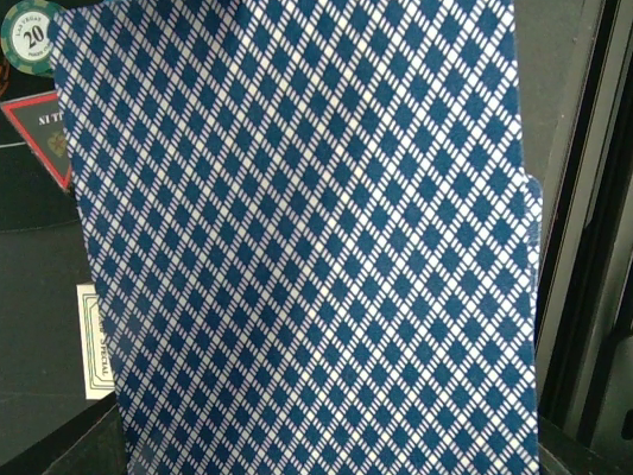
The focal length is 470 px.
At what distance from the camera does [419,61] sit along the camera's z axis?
0.197ft

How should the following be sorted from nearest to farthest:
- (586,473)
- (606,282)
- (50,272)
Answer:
(586,473)
(606,282)
(50,272)

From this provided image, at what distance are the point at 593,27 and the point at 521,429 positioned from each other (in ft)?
0.845

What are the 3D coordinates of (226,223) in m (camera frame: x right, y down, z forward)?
(-0.013, -0.002, 0.067)

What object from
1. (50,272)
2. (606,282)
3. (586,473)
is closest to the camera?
(586,473)

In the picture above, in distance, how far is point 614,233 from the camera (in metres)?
0.236

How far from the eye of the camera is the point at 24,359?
0.279 metres

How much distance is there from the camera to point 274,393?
0.227 feet

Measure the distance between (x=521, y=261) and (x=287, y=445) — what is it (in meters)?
0.041

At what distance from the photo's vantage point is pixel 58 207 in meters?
0.268

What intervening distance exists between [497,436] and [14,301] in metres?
0.298

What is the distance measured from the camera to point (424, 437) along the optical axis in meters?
0.067

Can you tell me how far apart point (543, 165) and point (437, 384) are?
0.205 metres

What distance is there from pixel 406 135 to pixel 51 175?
0.254 metres

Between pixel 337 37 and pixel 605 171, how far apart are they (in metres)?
0.243

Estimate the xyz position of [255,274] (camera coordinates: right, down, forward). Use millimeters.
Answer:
(-9, 5, 67)

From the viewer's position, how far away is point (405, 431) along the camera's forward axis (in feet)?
0.220

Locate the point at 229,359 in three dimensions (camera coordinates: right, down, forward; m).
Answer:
(-0.013, 0.018, 0.069)

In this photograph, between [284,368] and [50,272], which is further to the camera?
[50,272]

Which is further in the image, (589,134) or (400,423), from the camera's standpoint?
(589,134)

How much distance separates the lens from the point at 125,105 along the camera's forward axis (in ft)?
0.212

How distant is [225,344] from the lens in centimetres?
6.9

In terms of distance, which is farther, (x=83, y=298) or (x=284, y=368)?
(x=83, y=298)
